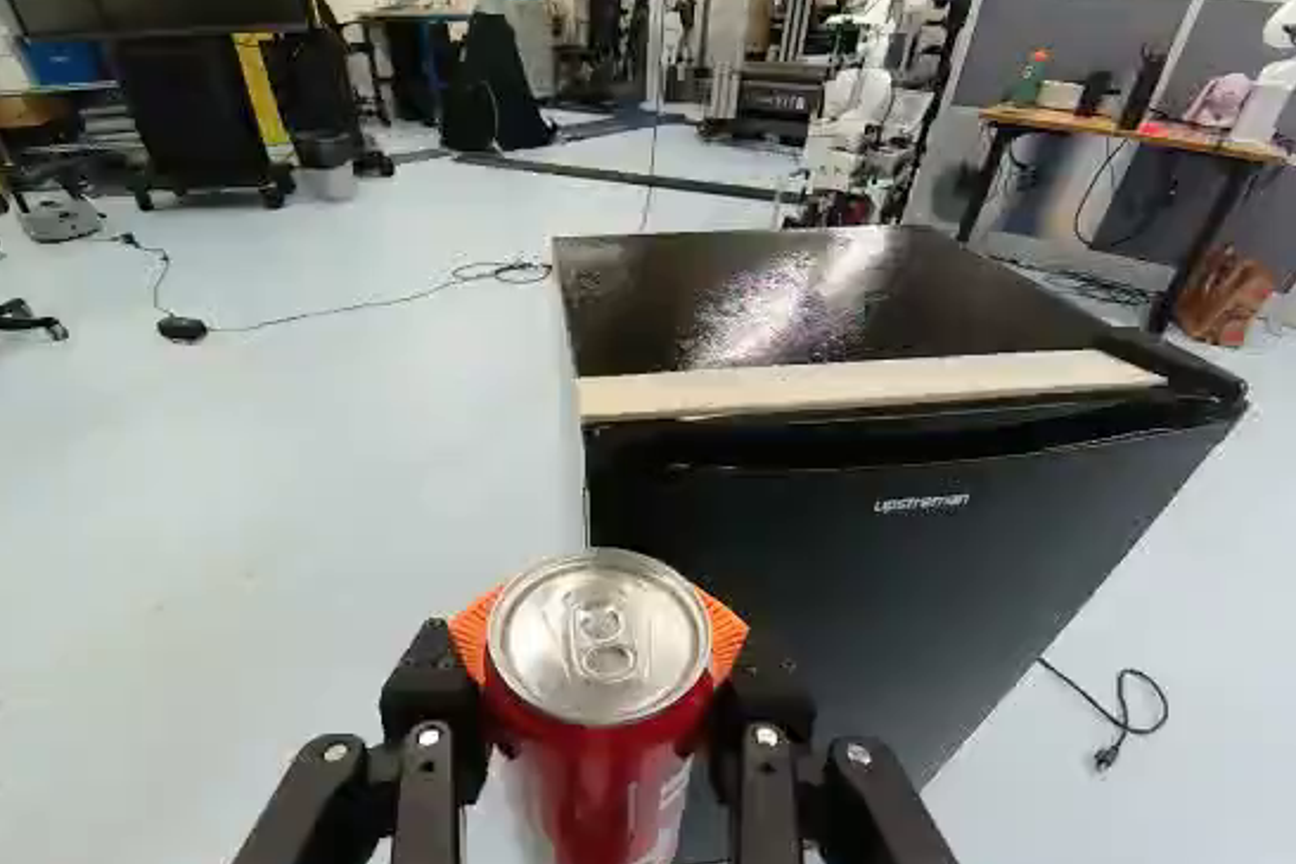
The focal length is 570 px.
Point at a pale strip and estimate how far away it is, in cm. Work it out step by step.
Position in the image: (865, 382)
Edges: (577, 401), (1145, 370)
Span in the image = √((1145 − 577)² + (401 − 370)²) = 569 px
Actual span ≈ 42.7 cm
Depth = focal length × actual span / span in the image = 570 × 42.7 / 569 = 42.8 cm
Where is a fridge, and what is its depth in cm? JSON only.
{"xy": [889, 597], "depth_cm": 47.1}
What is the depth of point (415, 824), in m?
0.107
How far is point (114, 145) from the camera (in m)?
4.230
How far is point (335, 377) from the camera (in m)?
2.047
